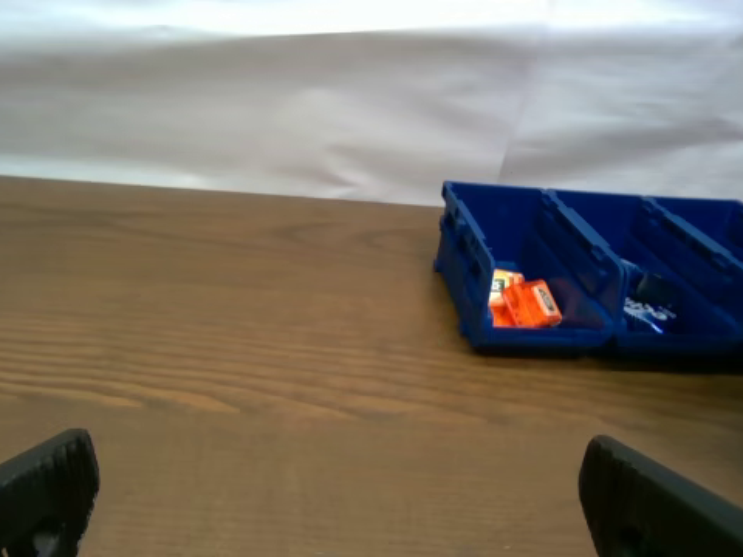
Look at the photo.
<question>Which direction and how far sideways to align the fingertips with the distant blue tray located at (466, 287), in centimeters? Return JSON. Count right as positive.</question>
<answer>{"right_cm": 9.1}</answer>
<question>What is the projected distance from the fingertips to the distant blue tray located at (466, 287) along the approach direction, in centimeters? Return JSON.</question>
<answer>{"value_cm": 29.0}</answer>
